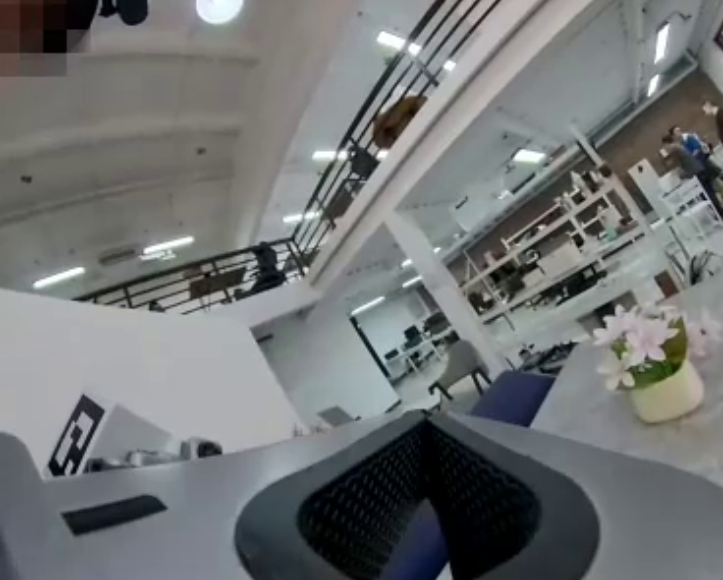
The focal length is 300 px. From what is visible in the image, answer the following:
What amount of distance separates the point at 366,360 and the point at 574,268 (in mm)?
4011

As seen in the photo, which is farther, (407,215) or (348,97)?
(348,97)

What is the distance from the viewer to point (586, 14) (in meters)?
1.319

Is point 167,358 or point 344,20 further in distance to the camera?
point 344,20

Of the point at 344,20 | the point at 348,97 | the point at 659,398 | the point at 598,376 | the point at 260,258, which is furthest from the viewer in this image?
the point at 260,258

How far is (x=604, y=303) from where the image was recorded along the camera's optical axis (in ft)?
7.026

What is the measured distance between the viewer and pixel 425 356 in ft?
17.294

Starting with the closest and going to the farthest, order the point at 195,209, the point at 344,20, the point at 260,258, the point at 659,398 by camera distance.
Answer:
the point at 659,398, the point at 344,20, the point at 260,258, the point at 195,209

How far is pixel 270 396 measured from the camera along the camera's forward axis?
9.364 feet

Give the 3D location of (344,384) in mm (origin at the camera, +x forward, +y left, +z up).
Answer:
(5225, 322, -1661)

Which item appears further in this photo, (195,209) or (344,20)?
(195,209)

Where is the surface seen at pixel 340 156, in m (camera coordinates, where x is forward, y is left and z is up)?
(4.219, 0.357, 1.969)

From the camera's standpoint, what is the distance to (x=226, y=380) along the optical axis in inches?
104.21

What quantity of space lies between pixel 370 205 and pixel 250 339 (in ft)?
6.764

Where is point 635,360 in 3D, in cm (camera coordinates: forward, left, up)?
(31.5, -39.3, -11.3)

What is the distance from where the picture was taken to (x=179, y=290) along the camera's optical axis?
4.547m

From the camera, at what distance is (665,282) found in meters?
1.651

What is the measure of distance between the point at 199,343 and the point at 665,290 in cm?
414.8

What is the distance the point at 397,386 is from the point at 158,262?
18.769ft

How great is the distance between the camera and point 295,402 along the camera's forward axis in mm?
5039

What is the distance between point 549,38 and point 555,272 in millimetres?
2011

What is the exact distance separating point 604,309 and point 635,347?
8.711ft

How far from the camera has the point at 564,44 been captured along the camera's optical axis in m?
1.698
